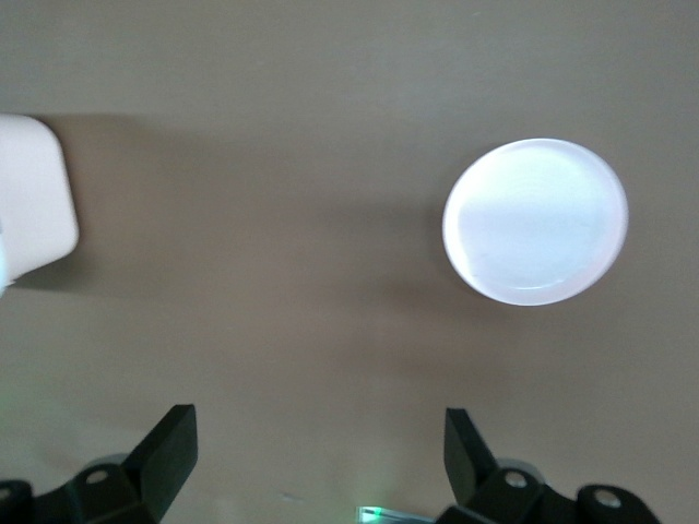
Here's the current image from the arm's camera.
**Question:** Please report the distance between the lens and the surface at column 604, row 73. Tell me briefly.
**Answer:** Estimated at 16.5 in.

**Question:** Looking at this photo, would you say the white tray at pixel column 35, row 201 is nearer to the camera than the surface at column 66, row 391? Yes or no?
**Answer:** yes

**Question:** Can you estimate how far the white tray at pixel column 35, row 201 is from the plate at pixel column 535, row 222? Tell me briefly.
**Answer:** The distance is about 23.6 in.

